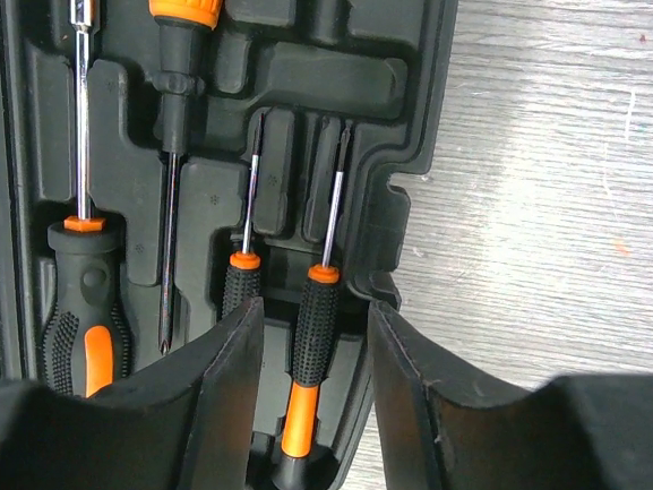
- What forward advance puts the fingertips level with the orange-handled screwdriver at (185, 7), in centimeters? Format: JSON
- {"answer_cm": 6.4}
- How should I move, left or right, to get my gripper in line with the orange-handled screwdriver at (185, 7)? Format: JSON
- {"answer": "left"}
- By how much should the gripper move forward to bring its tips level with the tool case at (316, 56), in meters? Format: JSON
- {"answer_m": 0.069}
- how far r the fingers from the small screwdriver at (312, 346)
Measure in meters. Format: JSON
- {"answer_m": 0.022}
